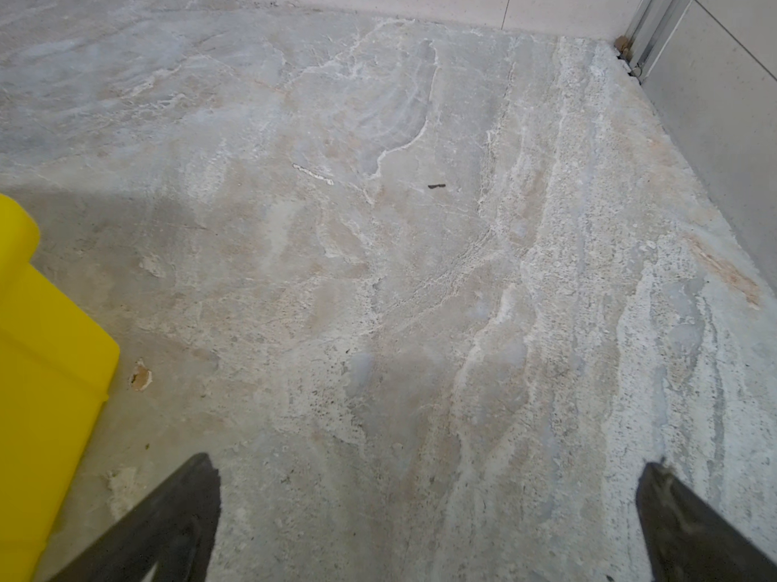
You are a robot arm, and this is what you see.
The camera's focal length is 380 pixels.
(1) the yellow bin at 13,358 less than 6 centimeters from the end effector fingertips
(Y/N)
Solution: N.
